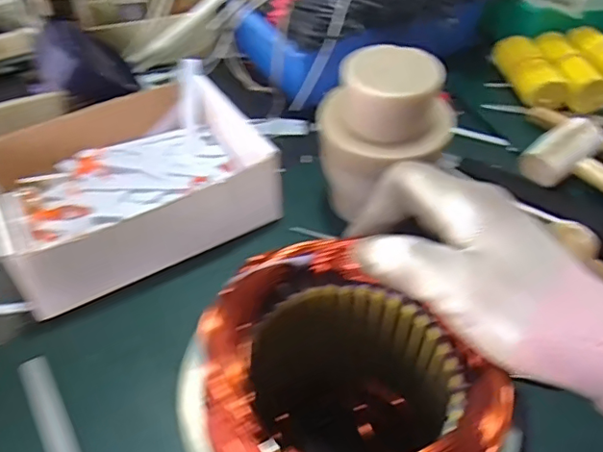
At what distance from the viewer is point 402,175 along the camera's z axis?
26.3 centimetres

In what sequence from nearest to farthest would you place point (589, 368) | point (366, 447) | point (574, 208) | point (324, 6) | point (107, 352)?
point (589, 368) < point (366, 447) < point (107, 352) < point (574, 208) < point (324, 6)

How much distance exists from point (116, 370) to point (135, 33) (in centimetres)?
46.2

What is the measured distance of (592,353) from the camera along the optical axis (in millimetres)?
219

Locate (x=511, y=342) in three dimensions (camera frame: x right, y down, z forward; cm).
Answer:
(8.7, 4.9, 22.7)

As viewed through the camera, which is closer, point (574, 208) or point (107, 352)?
point (107, 352)

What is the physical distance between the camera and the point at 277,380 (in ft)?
0.978

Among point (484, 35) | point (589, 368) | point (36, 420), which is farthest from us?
point (484, 35)

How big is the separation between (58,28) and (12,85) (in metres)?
0.136

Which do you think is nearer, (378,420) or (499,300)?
(499,300)

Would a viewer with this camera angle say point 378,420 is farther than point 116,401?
No

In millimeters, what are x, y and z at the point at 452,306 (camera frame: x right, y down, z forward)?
(64, 34, 233)

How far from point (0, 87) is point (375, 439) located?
64.4 centimetres

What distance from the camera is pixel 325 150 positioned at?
49.3 cm

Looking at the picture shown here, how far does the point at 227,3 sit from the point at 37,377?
0.501m

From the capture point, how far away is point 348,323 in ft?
0.960

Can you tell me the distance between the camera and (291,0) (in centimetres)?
65.3

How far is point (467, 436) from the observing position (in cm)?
23.7

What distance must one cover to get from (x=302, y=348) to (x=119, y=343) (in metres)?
0.220

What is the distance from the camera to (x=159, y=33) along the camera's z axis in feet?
2.295

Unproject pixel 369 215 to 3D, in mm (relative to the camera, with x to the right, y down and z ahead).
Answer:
(35, -5, 283)

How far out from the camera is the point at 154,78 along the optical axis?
700 mm

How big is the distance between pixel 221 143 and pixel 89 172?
0.468ft
